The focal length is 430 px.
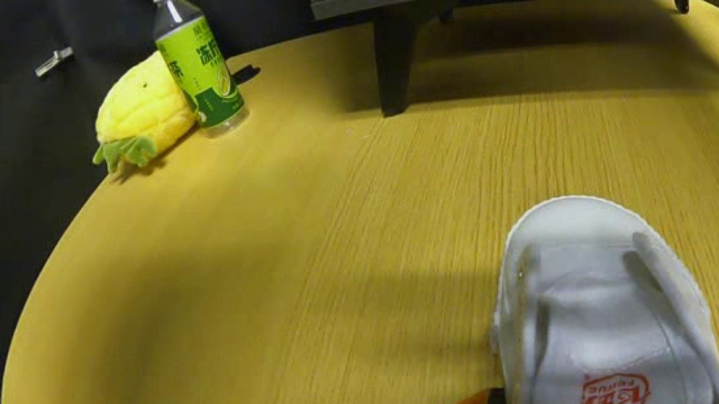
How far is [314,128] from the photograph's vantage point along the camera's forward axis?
0.38 m

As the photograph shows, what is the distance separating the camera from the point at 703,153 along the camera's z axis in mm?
203

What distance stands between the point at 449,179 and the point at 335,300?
11.1 cm

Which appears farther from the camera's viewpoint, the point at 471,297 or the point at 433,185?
the point at 433,185

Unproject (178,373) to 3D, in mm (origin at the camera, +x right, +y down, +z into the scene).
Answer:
(-125, 114, 234)

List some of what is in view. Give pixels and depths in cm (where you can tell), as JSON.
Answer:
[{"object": "table", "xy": [305, 251], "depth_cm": 26.5}, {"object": "upright bottle", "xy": [198, 59], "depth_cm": 39.6}, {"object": "white shoe", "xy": [609, 343]}, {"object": "plush pineapple", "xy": [141, 115]}]

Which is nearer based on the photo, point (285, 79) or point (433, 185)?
point (433, 185)

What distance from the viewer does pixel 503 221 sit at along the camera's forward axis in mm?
224

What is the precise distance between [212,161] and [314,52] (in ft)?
0.80

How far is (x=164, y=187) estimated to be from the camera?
1.374 ft

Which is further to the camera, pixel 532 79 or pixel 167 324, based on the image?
pixel 532 79

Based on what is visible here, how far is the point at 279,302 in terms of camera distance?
0.797 feet

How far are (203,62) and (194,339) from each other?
11.81 inches

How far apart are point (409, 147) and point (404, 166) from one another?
2.3 centimetres

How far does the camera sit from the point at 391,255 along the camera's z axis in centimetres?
23.7

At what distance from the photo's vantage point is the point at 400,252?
0.23 m

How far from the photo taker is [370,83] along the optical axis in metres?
0.42

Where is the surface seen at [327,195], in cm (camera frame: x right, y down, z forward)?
(-2.3, -0.5, 29.9)
